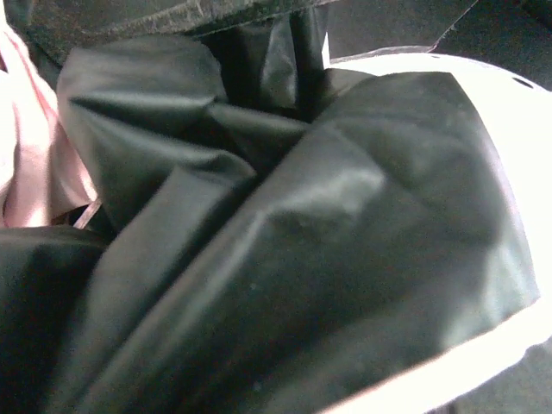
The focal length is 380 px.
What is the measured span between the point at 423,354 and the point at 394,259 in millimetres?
40

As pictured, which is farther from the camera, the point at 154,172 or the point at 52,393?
the point at 154,172

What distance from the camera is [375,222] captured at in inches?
2.90

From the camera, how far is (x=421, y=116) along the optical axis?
0.08 m

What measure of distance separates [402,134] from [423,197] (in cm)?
1.5

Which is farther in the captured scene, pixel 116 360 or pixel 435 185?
pixel 435 185

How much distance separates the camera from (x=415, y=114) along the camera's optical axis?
82 millimetres

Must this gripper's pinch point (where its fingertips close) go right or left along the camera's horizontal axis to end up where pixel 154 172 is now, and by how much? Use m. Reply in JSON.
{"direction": "left", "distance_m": 0.021}

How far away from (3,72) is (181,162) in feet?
0.20

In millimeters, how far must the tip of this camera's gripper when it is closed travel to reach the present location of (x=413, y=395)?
121

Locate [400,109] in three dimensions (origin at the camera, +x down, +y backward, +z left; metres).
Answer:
(-0.021, -0.083, -0.028)

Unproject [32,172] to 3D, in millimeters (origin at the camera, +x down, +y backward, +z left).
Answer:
(-10, -107, 71)

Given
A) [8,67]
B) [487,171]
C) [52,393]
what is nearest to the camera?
[52,393]

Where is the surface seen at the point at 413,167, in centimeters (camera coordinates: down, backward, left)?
(-0.8, -7.7, -2.8)

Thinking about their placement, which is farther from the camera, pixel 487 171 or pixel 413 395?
pixel 487 171

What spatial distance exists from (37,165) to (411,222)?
104 millimetres

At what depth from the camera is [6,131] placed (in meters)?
0.10

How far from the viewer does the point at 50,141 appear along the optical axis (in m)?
0.11

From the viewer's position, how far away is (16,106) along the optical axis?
103mm

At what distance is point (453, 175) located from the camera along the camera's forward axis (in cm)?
7.5

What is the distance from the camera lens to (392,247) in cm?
7.1

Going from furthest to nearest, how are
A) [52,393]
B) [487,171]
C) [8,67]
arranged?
[8,67]
[487,171]
[52,393]

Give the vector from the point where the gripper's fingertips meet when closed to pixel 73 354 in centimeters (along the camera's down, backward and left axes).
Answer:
(-0.7, 11.7, 0.9)

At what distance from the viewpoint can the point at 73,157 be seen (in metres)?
0.11
